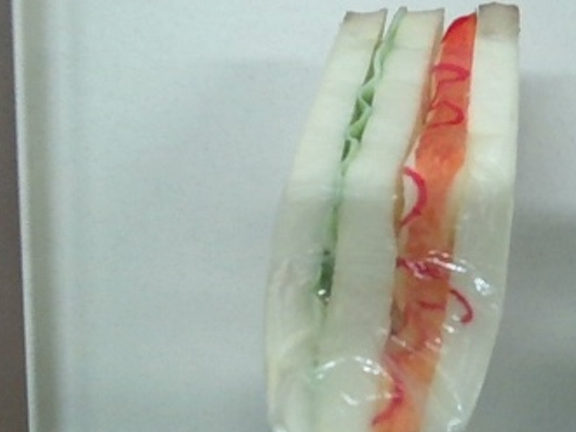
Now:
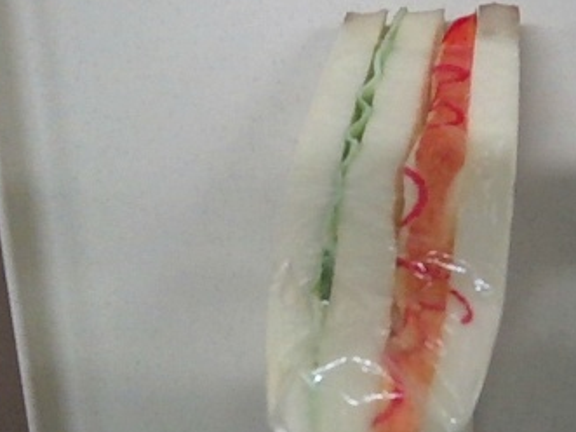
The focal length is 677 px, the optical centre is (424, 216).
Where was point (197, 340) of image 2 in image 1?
[183, 294]
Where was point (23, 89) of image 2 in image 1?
[51, 70]
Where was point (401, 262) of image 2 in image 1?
moved
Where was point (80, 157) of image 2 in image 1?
[95, 131]
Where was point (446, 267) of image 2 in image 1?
moved
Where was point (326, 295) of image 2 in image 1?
moved
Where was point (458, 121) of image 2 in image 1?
moved
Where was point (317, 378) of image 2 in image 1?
moved
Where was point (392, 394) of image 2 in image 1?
moved
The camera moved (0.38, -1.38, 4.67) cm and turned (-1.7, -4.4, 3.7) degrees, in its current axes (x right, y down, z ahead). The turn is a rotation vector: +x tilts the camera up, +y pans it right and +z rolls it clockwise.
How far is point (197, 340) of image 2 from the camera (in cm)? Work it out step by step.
Same point in image 1: (183, 294)
Lens distortion: small
With the camera's turn undone = (183, 294) rotated by (1.7, 4.4, -3.7) degrees = (245, 285)
Disparity in y = 285 - 340 = -55 px
Pixels from centre = 285 - 216 = 69 px
Depth = (focal length * move down - pixels from centre * move ahead) / disparity = (677 * (-1.38) - 69 * 4.67) / (-55) = (-934.26 - 322.23) / (-55) = -1256.49 / (-55) = 22.8 cm
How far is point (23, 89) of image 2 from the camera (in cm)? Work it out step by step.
Same point in image 1: (51, 70)
Lens distortion: small
With the camera's turn undone = (51, 70) rotated by (1.7, 4.4, -3.7) degrees = (105, 77)
Disparity in x = 105 - 23 = 82 px
Pixels from centre = 105 - 424 = -319 px
Depth = (focal length * move right - pixels from centre * move ahead) / disparity = (677 * 0.38 - (-319) * 4.67) / 82 = (257.26 - (-1489.73)) / 82 = 1746.99 / 82 = 21.3 cm
